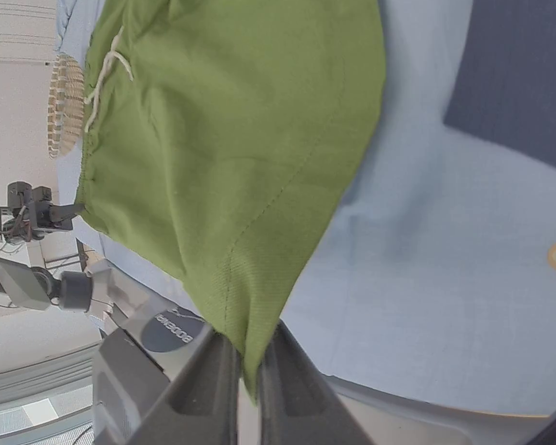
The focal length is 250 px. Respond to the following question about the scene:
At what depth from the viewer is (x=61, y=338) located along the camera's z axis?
2.511m

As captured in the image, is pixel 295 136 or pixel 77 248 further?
pixel 77 248

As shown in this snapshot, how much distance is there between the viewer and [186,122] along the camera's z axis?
17.1cm

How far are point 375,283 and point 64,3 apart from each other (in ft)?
4.325

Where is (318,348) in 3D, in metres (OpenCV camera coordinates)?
(0.030, 0.091, 0.175)

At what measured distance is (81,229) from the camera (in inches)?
22.54

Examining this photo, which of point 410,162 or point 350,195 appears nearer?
point 410,162

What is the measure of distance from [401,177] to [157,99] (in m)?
0.196

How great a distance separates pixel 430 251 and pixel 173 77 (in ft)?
0.743

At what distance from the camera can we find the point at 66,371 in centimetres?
244.0

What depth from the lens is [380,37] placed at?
0.328 ft

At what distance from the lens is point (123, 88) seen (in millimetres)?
261

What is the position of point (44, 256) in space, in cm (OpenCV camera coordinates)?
(-301.5, 54.1, 243.0)

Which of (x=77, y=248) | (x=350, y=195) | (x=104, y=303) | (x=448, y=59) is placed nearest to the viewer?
(x=448, y=59)

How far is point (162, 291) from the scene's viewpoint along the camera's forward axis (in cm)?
31.7

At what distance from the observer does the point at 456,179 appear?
0.347 ft

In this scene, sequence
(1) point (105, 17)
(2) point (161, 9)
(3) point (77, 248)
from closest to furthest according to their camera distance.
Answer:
(2) point (161, 9), (1) point (105, 17), (3) point (77, 248)

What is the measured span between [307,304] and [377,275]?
5.6 centimetres

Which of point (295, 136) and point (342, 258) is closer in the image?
point (295, 136)

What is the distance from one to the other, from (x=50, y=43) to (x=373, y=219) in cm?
260.7

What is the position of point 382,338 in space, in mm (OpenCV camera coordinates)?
(64, 70, 144)

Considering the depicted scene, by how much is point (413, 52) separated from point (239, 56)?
0.358 feet

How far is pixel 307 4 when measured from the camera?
0.111 m
